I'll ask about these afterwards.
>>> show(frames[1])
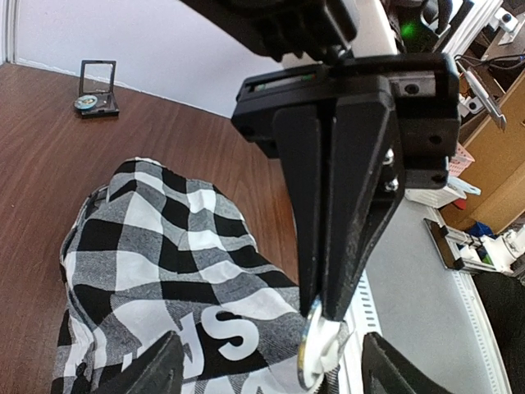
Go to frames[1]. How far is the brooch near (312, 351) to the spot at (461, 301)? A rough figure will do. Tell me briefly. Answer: Straight line: 647 mm.
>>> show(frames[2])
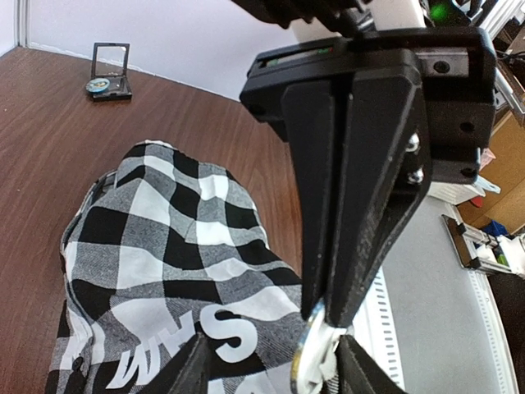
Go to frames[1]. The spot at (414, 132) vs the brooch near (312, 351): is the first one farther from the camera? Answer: Yes.
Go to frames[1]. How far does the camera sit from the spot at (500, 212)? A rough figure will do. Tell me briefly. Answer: 2040 mm, roughly.
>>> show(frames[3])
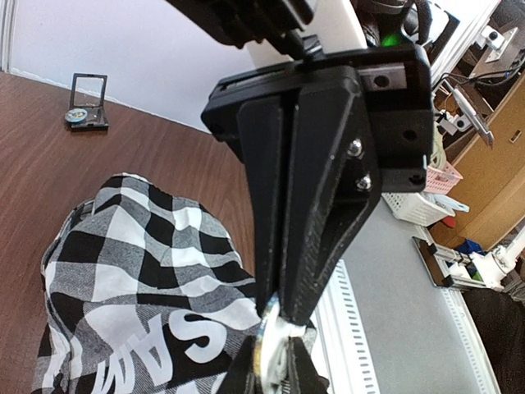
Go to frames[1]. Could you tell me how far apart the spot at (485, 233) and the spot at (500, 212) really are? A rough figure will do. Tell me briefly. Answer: Close to 281 mm.
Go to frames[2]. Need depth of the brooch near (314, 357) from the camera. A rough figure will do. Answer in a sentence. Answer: The depth is 76 mm.
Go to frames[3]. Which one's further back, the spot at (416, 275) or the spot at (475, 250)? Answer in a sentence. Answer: The spot at (475, 250) sits farther back.
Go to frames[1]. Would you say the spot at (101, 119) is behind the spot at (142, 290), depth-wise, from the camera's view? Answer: Yes.
